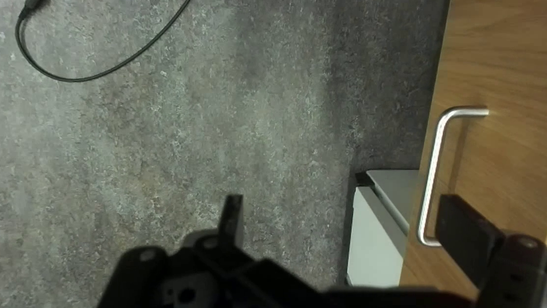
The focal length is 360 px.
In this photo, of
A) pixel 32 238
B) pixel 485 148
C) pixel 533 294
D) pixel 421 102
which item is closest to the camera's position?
pixel 533 294

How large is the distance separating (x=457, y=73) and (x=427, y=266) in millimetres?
156

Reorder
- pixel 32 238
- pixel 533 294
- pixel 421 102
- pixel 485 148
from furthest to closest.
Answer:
pixel 32 238 → pixel 421 102 → pixel 485 148 → pixel 533 294

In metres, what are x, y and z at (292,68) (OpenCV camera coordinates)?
(0.053, -0.242, 1.030)

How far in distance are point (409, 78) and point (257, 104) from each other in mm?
444

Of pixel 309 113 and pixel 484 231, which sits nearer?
pixel 484 231

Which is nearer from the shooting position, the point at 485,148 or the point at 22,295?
the point at 485,148

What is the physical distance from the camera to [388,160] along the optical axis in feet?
3.68

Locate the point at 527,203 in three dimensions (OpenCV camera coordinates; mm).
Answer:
(136, 27, 194)

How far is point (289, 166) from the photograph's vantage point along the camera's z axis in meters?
1.14

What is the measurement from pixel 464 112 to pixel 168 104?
0.95 meters

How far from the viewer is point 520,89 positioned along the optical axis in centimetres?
20.2

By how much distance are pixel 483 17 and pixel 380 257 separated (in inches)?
26.33

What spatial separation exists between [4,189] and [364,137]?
1152 mm

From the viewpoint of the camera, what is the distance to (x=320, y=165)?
1.14m

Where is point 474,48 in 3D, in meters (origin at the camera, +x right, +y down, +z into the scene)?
(0.134, -0.070, 0.243)

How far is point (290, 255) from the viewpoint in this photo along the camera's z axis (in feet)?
4.13

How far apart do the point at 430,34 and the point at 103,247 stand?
123.1cm

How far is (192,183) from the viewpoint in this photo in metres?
1.16

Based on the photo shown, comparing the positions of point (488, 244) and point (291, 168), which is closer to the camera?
point (488, 244)

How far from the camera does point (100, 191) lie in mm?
1157

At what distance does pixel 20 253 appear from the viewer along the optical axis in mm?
1223

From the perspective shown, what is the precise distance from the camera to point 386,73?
1034 millimetres
